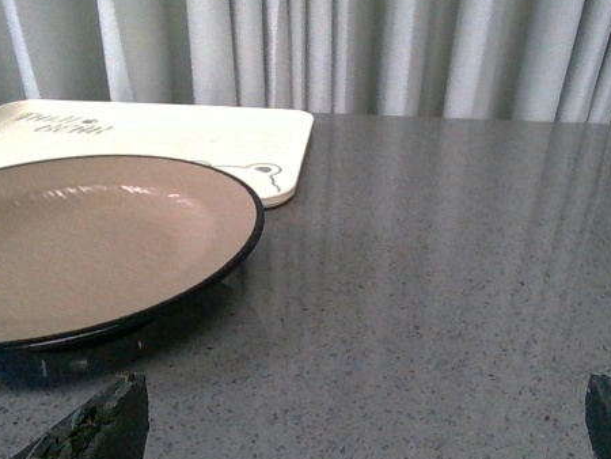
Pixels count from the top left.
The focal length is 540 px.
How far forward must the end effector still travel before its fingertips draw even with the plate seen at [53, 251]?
Approximately 0.218 metres
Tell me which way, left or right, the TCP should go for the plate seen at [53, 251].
Left
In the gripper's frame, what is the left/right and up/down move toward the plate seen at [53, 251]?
Left 0.169 metres / down 0.088 metres
